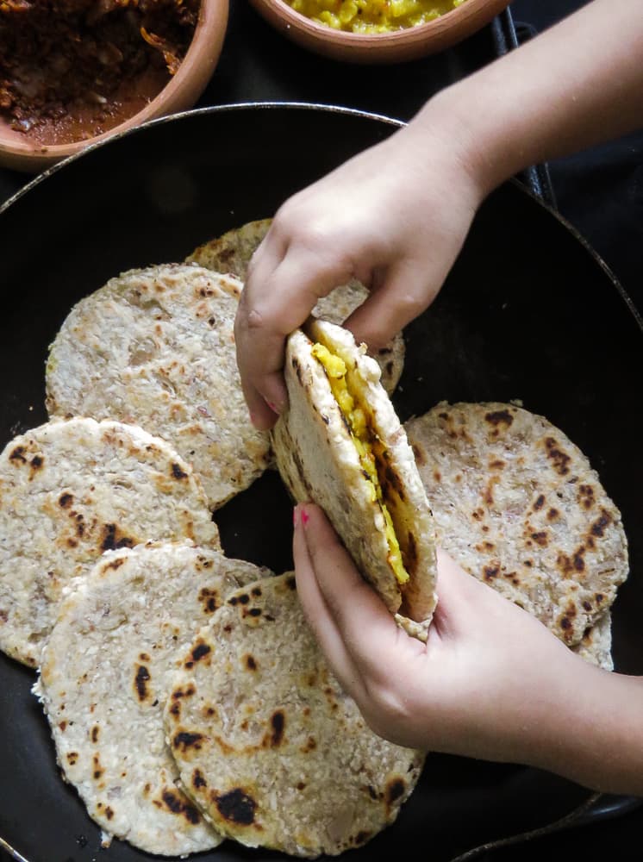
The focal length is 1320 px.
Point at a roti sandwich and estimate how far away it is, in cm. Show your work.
Position in the image: (358, 466)
Endpoints: (301, 329), (425, 634)
Span in the image = √((425 - 301)² + (634 - 329)²) = 329 px
Actual span ≈ 10.3 cm
Distance from the camera = focal length × actual span / span in the image = 1320 × 10.3 / 329 = 41.3 cm
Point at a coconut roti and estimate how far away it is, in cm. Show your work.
Position in the image: (132, 687)
Endpoints: (119, 837), (145, 545)
Span in the image = √((145 - 119)² + (837 - 545)²) = 293 px
Actual span ≈ 11.2 cm
Distance from the camera = focal length × actual span / span in the image = 1320 × 11.2 / 293 = 50.5 cm
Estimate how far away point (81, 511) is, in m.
0.521
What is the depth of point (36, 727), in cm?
52.7
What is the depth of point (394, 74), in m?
0.575
